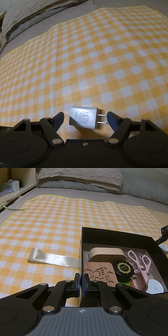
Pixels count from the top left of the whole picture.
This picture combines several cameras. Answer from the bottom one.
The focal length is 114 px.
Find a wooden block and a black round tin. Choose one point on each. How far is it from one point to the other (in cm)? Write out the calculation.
Wooden block: at (106, 254), depth ≈ 22.5 cm
Black round tin: at (123, 269), depth ≈ 21.2 cm
Gap in the image plane ≈ 4.4 cm
Depth gap = 22.5 − 21.2 = 1.3 cm
Straight-line distance = √(gap in the image plane² + depth gap²) = √(4.4² + 1.3²) = 4.6 cm
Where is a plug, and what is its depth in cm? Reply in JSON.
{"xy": [163, 247], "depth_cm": 29.9}
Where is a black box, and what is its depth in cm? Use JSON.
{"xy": [112, 233], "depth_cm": 25.7}
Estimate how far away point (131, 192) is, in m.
0.858
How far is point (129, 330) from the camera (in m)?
0.041
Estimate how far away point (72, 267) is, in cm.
23.4
